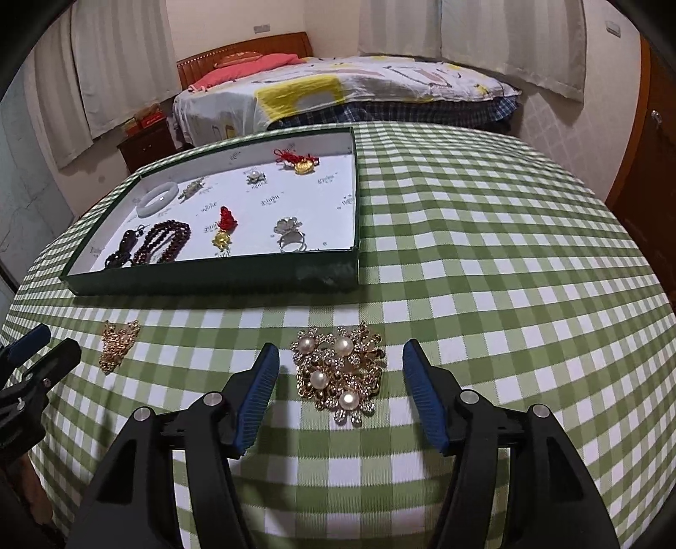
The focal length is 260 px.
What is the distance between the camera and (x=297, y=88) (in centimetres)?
45.8

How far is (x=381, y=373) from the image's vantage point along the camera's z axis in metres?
0.12

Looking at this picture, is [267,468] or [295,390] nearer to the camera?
[267,468]

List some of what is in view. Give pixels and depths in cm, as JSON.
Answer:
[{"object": "pearl brooch", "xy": [340, 371], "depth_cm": 11.8}, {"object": "checked tablecloth", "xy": [486, 262], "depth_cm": 16.5}]

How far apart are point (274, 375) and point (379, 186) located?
0.643 ft

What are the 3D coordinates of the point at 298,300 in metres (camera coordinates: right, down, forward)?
(-0.026, 0.011, 0.157)

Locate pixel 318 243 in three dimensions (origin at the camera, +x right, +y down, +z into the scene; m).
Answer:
(-0.017, -0.029, 0.186)

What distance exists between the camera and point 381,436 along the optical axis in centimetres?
10.5

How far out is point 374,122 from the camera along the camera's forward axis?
0.43 meters

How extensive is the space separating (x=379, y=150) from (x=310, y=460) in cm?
32.8

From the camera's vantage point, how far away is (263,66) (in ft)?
4.70

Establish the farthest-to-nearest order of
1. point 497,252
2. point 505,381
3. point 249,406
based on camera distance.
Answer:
1. point 497,252
2. point 505,381
3. point 249,406

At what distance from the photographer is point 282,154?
10.43 inches

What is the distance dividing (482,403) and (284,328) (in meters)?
0.11

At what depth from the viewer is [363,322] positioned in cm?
14.4

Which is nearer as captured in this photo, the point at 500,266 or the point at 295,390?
the point at 295,390

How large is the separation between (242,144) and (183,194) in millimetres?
96

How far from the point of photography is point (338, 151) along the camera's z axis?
0.918 ft
